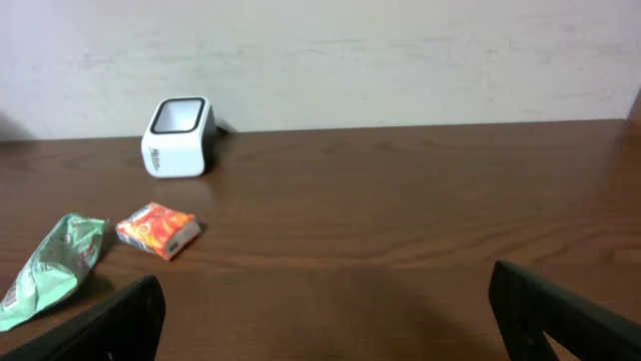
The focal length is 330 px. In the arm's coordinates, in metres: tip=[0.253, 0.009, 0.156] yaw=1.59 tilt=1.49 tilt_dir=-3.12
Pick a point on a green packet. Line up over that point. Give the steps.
Green packet: pixel (63, 260)
Where the gripper would land: below the picture
Error right in the picture ≈ -0.239 m
Error up in the picture ≈ 0.153 m
Picture right, in the arm's axes = (cos(yaw), sin(yaw)) = (cos(1.59), sin(1.59)) = (-0.019, 1.000)
Picture up, in the arm's axes = (-sin(yaw), cos(yaw)) = (-1.000, -0.019)
Move = error right · picture right + error up · picture up = -0.239 · (-0.019, 1.000) + 0.153 · (-1.000, -0.019) = (-0.148, -0.242) m
New position = tip + move = (0.253, 0.009) + (-0.148, -0.242) = (0.105, -0.233) m
Length of the move = √((-0.148)² + (-0.242)²) = 0.284 m
Already lined up (within 0.02 m)? 0.284 ≥ 0.02, so no
